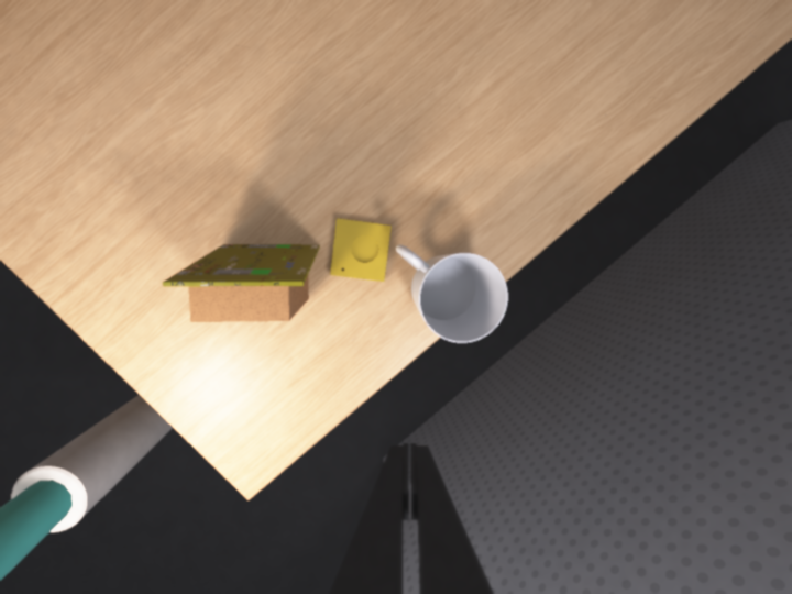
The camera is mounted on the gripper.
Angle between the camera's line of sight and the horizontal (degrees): 81
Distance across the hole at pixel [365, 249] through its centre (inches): 1.4
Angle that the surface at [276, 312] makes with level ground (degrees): 0
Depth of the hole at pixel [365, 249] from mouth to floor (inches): 0.2
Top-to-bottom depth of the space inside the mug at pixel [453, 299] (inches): 4.1
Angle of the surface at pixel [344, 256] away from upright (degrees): 89
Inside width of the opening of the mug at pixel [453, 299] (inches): 3.8
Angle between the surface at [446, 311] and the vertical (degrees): 90
